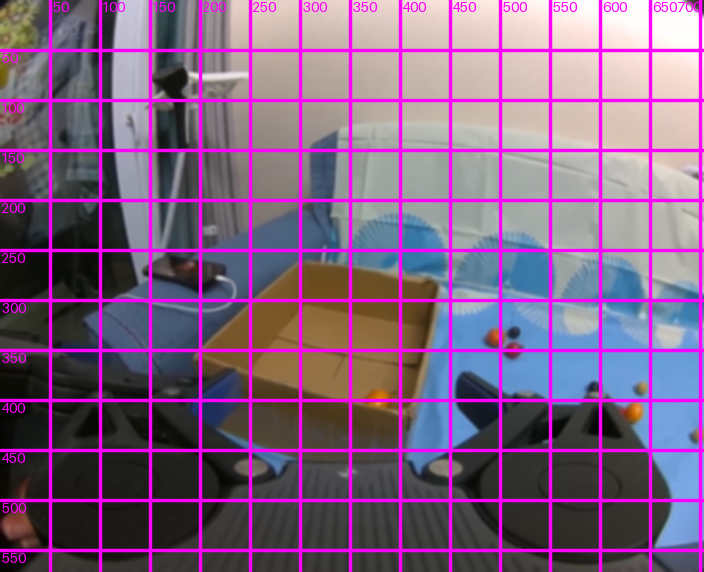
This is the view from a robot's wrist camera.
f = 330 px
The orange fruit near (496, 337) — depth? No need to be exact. 60 cm
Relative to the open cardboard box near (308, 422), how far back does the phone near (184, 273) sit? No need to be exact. 16 cm
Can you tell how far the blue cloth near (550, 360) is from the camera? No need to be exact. 56 cm
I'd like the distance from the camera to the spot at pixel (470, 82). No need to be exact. 76 cm
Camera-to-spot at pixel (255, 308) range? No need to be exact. 52 cm
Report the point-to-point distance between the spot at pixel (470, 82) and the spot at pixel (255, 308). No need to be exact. 85 cm
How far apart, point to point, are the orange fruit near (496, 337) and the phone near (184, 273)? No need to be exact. 59 cm
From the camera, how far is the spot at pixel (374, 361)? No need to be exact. 55 cm
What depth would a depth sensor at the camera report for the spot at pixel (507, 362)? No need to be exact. 57 cm
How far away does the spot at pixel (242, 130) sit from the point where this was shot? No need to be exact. 108 cm
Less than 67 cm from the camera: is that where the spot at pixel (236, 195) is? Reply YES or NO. NO
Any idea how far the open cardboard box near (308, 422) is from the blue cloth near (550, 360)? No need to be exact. 49 cm
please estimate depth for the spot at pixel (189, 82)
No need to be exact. 68 cm
